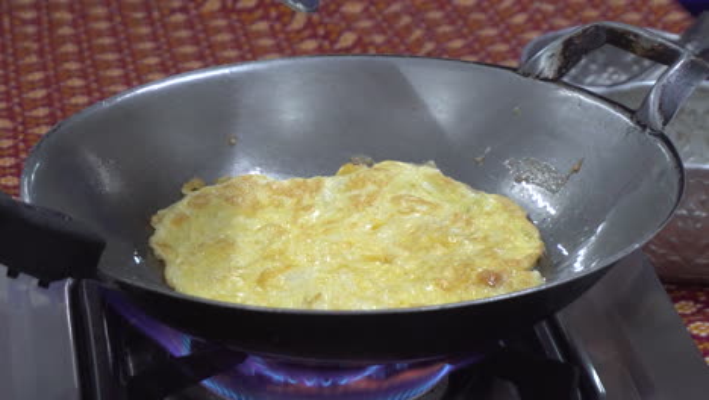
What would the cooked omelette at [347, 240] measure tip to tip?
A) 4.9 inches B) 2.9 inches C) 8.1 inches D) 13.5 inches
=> C) 8.1 inches
